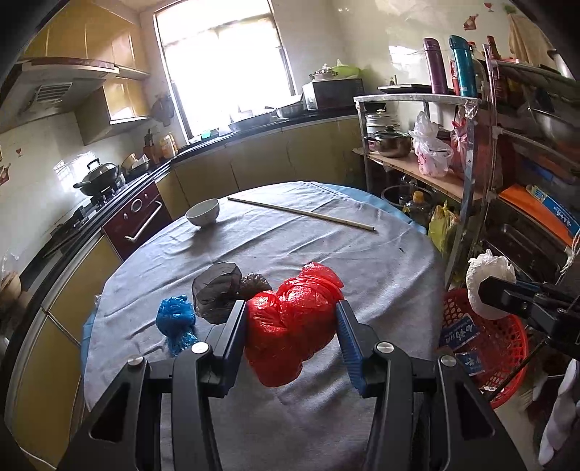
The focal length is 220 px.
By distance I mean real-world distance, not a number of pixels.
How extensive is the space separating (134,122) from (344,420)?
88.26 inches

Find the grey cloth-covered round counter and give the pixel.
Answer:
(290, 246)

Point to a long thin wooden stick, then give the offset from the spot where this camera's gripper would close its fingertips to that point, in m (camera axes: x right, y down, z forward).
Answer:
(302, 213), offset (0.033, -0.129, 0.450)

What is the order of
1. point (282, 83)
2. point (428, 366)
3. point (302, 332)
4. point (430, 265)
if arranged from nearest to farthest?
point (428, 366) < point (302, 332) < point (430, 265) < point (282, 83)

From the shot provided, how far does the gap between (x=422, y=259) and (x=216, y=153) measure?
5.046 ft

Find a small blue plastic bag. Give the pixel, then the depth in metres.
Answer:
(176,321), 0.305 metres

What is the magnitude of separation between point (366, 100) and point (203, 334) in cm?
105.6

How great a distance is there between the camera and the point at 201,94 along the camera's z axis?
1.67 m

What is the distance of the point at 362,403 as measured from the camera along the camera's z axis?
20.1 centimetres

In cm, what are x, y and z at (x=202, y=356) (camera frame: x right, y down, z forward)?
(-3.2, 4.0, 7.1)

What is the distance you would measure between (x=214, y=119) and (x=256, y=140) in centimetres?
80.8

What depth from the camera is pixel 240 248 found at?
0.51 m

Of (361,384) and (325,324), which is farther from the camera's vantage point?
(325,324)

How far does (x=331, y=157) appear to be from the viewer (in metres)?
1.58

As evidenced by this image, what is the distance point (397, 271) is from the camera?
348 millimetres

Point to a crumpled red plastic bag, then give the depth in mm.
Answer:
(294, 326), 108 mm

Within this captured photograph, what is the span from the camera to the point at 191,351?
7.3 cm

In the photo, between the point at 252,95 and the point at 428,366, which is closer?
the point at 428,366

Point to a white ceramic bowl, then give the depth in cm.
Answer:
(203, 212), 66.7 cm

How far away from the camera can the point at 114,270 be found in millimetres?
680

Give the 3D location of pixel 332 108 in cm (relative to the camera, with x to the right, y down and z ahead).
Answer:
(34.4, -114.0, 151.9)

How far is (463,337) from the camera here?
307 millimetres
